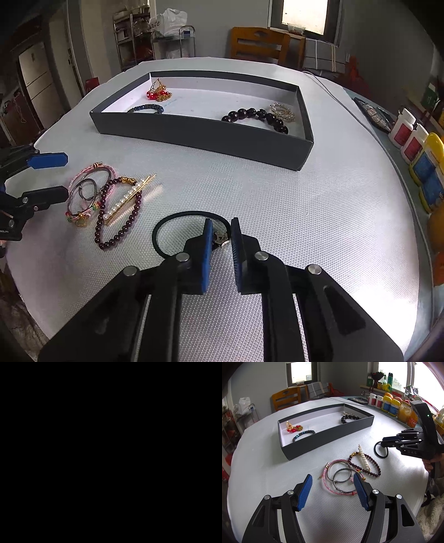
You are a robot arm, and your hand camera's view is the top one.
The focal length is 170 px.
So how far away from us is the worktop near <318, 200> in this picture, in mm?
Approximately 146 mm
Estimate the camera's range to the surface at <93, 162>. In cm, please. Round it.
Approximately 18 cm
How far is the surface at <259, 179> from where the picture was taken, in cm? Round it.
Approximately 16 cm
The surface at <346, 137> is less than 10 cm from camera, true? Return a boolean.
False
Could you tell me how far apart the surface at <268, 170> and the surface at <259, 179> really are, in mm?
Approximately 15 mm
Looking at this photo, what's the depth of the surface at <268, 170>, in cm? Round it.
Approximately 17 cm
